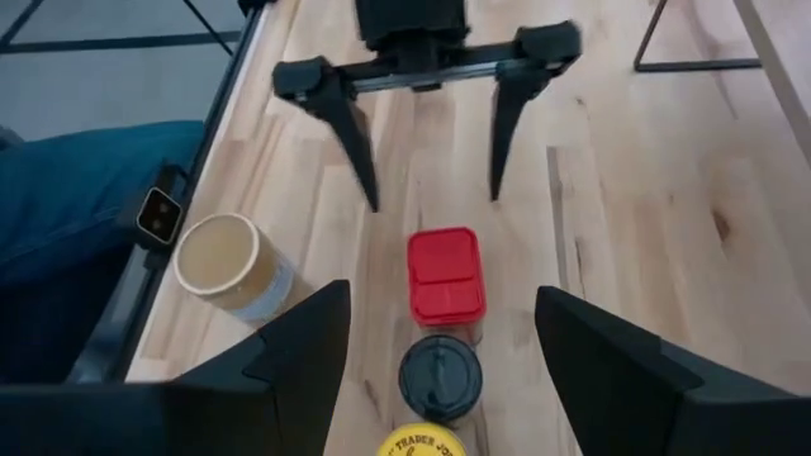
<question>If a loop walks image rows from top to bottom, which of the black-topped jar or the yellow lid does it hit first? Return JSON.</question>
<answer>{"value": "the black-topped jar"}</answer>
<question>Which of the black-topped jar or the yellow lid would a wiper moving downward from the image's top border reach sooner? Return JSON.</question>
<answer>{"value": "the black-topped jar"}</answer>
